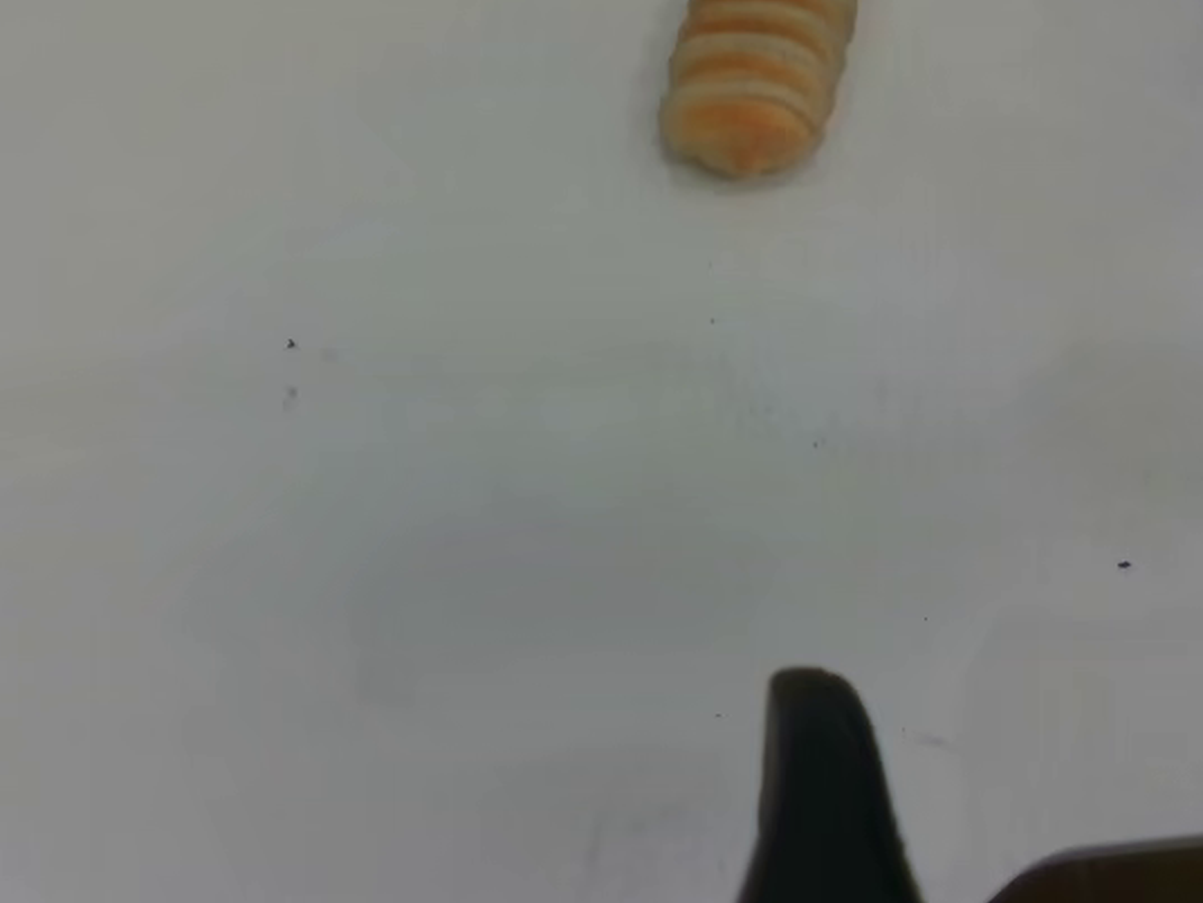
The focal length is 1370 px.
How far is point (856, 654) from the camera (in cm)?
44.5
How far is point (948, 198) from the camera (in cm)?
52.5
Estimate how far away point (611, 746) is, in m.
0.433
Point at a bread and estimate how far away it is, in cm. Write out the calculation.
Location: (766, 32)
Edge pixels: (689, 9), (845, 50)
Size in the image = √((845 - 689)² + (50 - 9)²) = 161 px
Physical size ≈ 6.2 cm
Depth = focal length × physical size / size in the image = 1370 × 6.2 / 161 = 52.8 cm
